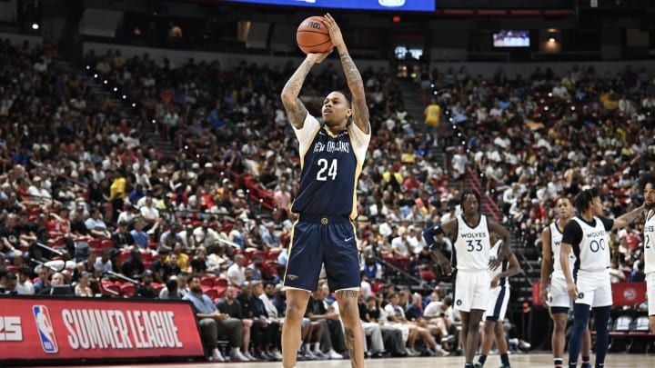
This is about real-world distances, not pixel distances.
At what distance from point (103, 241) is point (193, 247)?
2012mm

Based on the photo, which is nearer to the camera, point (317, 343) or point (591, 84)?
point (317, 343)

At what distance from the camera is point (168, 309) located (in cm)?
1582

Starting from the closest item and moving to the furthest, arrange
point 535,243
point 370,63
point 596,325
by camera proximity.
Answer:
point 596,325 → point 535,243 → point 370,63

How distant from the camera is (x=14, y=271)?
16250 mm

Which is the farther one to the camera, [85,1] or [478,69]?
[478,69]

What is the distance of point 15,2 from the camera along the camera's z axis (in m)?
32.4

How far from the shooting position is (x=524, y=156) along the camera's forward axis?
30.1m

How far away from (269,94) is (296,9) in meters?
3.40

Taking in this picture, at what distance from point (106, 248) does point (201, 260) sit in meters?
1.83

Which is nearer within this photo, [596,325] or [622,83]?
[596,325]

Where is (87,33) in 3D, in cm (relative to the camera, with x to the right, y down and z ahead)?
(-811, -511, 3303)

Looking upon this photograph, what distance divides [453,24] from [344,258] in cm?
3115

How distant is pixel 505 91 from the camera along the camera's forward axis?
3522cm

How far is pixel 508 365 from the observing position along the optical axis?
42.7 ft

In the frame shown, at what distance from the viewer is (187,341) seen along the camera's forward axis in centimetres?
1598

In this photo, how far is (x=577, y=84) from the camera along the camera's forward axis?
35.9m

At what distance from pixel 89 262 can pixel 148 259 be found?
7.01ft

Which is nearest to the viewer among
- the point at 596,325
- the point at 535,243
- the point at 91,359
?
the point at 596,325

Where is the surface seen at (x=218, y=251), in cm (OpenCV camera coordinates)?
(-222, 138, 1995)

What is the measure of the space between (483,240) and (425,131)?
21.3m

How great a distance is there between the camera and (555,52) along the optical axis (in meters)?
38.9

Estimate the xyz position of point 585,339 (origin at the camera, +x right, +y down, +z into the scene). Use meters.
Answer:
(3.00, 1.81, 11.36)
